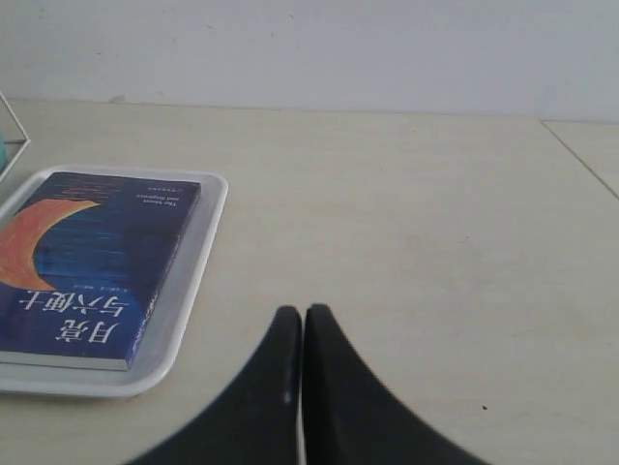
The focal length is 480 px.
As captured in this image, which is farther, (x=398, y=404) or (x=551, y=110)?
(x=551, y=110)

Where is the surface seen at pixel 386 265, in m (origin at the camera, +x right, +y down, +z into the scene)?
(0.067, 0.045, 0.407)

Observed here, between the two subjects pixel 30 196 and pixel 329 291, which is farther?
pixel 30 196

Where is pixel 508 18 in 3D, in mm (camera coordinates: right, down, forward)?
(247, -239, 593)

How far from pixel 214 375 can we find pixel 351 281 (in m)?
0.13

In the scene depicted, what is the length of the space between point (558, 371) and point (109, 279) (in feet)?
1.06

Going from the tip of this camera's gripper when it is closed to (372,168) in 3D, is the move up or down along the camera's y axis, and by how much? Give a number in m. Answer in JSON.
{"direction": "up", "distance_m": 0.083}

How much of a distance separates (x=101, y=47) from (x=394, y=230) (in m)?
0.45

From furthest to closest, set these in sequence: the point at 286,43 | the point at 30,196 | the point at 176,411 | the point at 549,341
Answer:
the point at 286,43, the point at 30,196, the point at 549,341, the point at 176,411

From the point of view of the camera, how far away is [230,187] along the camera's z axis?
499 millimetres

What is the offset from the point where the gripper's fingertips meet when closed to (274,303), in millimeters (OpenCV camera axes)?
(-25, 38, 246)

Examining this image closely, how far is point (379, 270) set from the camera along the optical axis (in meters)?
0.40

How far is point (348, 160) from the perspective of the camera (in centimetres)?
55.7

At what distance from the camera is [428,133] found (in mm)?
628

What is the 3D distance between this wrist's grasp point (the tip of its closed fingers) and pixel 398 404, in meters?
0.05

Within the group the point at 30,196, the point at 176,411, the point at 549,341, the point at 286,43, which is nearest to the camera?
the point at 176,411

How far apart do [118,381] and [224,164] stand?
283 millimetres

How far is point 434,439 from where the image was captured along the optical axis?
0.07 metres

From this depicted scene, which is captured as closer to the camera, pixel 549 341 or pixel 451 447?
pixel 451 447

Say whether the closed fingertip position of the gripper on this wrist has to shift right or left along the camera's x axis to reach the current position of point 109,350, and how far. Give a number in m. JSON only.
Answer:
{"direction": "left", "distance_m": 0.127}

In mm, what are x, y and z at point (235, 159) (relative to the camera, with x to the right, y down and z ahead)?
(-83, -61, 548)

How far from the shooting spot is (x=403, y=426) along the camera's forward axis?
0.07m

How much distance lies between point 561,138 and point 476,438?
18.84 inches

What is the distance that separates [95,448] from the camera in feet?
0.89

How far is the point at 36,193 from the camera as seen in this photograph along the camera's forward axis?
44.6 cm

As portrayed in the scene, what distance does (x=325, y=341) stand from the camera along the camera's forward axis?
0.10 m

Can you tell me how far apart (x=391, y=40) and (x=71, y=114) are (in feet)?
1.39
